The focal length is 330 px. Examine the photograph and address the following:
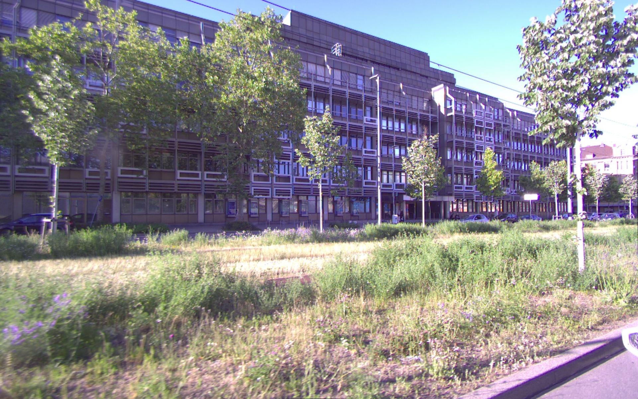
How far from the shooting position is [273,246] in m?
10.7

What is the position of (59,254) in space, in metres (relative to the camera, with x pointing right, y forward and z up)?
(-7.26, 9.07, -1.41)

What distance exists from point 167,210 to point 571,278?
110 ft

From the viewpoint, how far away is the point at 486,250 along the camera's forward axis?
6497mm

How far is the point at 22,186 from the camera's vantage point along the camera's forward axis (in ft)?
93.6

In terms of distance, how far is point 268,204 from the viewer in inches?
1487

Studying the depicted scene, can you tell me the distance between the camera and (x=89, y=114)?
11677 millimetres

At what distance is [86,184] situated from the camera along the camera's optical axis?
103ft

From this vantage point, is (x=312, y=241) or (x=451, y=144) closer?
(x=312, y=241)

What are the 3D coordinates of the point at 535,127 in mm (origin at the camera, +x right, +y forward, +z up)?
(4315, 6599, 1433)

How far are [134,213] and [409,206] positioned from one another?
128ft

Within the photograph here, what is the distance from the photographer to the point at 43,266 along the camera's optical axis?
6.68m

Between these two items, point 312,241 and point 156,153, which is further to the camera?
point 156,153

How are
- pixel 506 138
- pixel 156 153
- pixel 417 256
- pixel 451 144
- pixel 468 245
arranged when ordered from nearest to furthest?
pixel 417 256 → pixel 468 245 → pixel 156 153 → pixel 451 144 → pixel 506 138

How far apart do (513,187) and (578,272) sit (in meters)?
55.4

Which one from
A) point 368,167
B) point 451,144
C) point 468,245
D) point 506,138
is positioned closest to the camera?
point 468,245

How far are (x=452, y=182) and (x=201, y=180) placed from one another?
3768cm

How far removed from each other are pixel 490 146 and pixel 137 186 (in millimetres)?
53294

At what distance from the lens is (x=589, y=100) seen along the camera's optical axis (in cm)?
601

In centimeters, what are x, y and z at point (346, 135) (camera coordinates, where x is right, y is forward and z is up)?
(319, 4164, 816)

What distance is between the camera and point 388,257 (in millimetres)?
6848

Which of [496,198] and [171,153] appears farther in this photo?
[496,198]

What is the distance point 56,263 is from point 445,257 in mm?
7904
